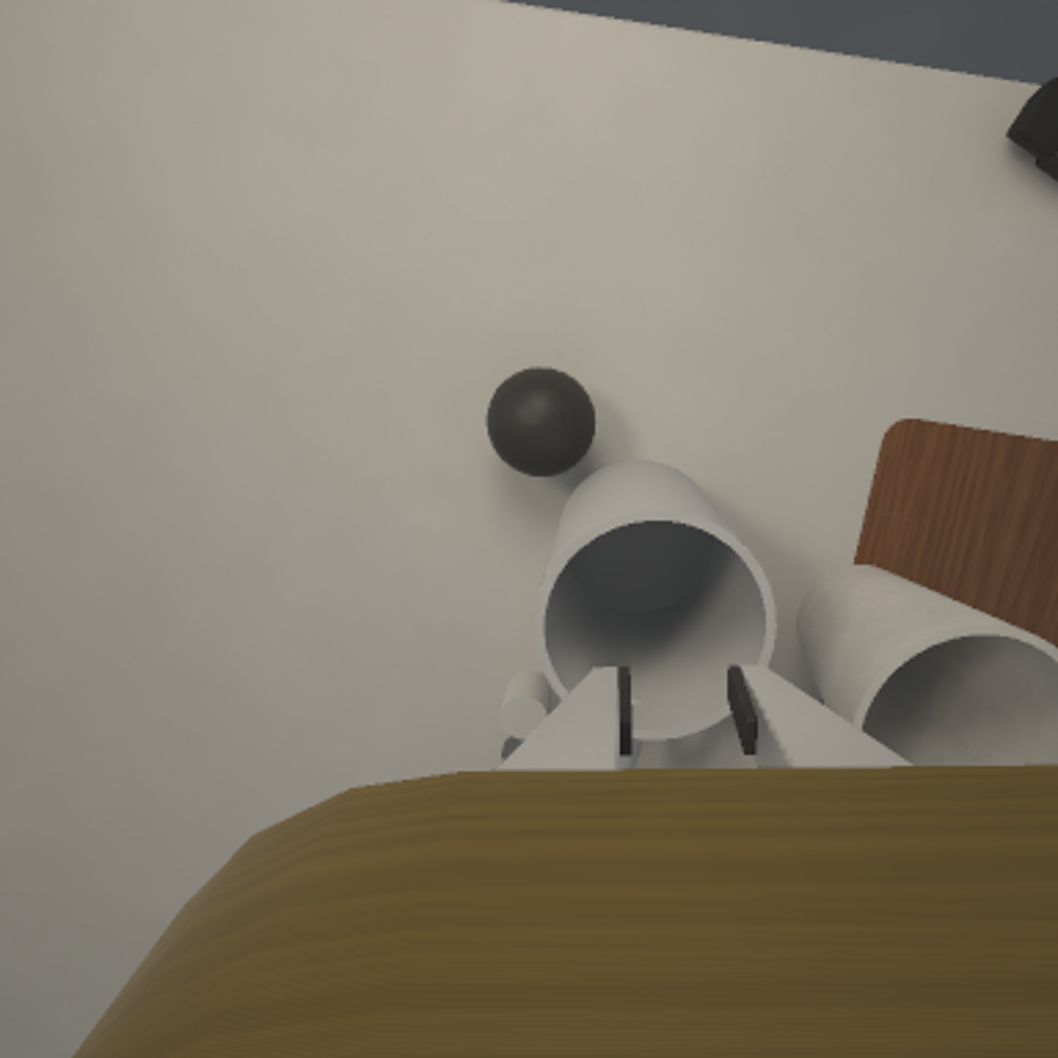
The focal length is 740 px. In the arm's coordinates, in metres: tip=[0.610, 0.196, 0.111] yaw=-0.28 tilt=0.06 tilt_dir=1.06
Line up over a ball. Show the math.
Ball: at (541, 422)
Where the gripper would land: (632, 486)
Error right in the image: about -0.035 m
Error up in the image: about 0.030 m
Image right, in the arm's axes = (cos(yaw), sin(yaw)) = (cos(-0.28), sin(-0.28)) = (0.961, -0.276)
Image up, in the arm's axes = (-sin(yaw), cos(yaw)) = (0.276, 0.961)
Move = error right * image right + error up * image up = -0.035 * (0.961, -0.276) + 0.030 * (0.276, 0.961) = (-0.025, 0.038) m
Target = tip + move = (0.610, 0.196) + (-0.025, 0.038) = (0.585, 0.234) m
Distance to move = sqrt((-0.025)^2 + 0.038^2) = 0.045 m
Lined up before the move (within 0.02 m)? 0.045 >= 0.02, so no
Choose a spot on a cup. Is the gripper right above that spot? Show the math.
Cup: at (946, 681)
Where the gripper would land: (632, 486)
Error right in the image: about 0.124 m
Error up in the image: about -0.075 m
Image right, in the arm's axes = (cos(yaw), sin(yaw)) = (cos(-0.28), sin(-0.28)) = (0.961, -0.276)
Image up, in the arm's axes = (-sin(yaw), cos(yaw)) = (0.276, 0.961)
Move = error right * image right + error up * image up = 0.124 * (0.961, -0.276) + (-0.075) * (0.276, 0.961) = (0.098, -0.106) m
Target = tip + move = (0.610, 0.196) + (0.098, -0.106) = (0.708, 0.090) m
Distance to move = sqrt(0.098^2 + (-0.106)^2) = 0.144 m
Lined up (within 0.02 m)? 0.144 >= 0.02, so no
